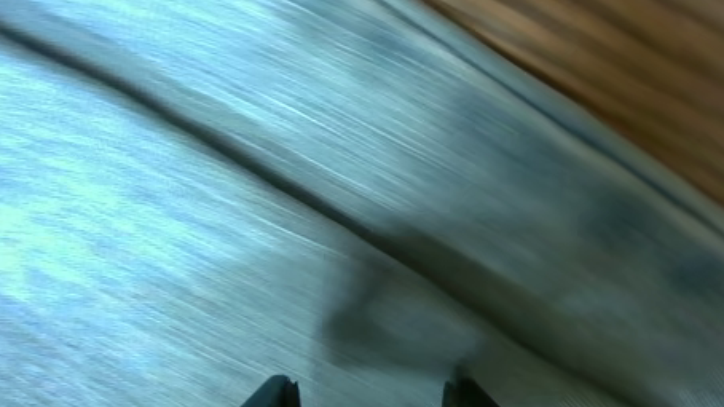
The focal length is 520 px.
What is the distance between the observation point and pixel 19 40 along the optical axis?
10.2 cm

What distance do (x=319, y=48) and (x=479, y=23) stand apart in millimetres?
27

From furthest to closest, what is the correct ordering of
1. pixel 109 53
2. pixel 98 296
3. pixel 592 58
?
pixel 98 296
pixel 109 53
pixel 592 58

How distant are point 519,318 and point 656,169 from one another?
0.117 feet

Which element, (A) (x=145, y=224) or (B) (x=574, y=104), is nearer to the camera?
(B) (x=574, y=104)

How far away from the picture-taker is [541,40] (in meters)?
0.080

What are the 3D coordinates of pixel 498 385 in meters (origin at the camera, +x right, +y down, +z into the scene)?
(0.028, 0.037, 0.103)

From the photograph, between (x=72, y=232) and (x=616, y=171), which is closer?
(x=616, y=171)

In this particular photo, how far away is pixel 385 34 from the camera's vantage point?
0.085m

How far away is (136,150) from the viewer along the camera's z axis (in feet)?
0.344

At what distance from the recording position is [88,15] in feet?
0.318

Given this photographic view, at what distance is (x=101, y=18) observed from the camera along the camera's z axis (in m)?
0.097

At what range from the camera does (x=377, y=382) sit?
111 millimetres

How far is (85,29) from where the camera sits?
9.8 cm

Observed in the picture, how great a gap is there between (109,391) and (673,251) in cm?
13.4

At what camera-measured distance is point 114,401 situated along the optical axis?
0.135m

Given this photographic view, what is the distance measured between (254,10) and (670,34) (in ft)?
0.215

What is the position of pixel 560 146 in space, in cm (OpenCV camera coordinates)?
(3.3, -0.9, 8.4)

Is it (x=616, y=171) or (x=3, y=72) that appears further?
(x=3, y=72)

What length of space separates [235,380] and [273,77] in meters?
0.072

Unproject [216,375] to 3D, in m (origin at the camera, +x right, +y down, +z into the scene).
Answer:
(-0.035, 0.041, 0.123)

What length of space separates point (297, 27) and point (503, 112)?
0.037 m

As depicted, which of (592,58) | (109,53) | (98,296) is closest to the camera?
(592,58)
